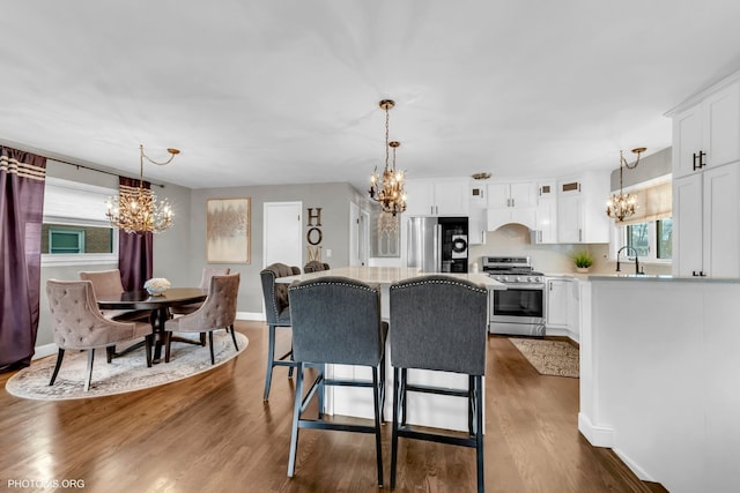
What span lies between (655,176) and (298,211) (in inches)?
190

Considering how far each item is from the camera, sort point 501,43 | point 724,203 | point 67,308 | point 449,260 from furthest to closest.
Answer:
point 449,260 > point 67,308 > point 724,203 > point 501,43

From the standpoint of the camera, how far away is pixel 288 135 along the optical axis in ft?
10.4

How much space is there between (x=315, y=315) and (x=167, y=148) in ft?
10.1

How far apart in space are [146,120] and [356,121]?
183 cm

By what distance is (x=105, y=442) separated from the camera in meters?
2.03

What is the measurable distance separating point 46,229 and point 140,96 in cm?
270

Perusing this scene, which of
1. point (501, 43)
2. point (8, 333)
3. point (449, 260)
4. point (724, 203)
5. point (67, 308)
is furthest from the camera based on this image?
point (449, 260)

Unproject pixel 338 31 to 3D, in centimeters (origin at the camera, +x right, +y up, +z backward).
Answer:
(-17, 113, -167)

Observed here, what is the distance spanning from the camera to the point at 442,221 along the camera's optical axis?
197 inches

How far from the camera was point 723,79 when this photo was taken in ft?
6.86

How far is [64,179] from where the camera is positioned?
12.6 feet

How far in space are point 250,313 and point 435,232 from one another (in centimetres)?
343

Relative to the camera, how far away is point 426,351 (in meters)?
1.65

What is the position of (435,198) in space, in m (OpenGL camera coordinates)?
(1.04, 0.77, -5.05)

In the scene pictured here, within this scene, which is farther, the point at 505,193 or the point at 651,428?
the point at 505,193

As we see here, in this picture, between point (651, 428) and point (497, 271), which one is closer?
point (651, 428)

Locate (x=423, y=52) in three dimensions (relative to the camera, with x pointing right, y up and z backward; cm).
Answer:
(31, 111, -183)

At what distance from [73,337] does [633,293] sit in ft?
14.1

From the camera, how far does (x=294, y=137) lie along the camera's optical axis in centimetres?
323

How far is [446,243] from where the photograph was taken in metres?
4.96

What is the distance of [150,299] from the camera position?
130 inches

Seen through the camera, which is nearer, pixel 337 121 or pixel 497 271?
pixel 337 121
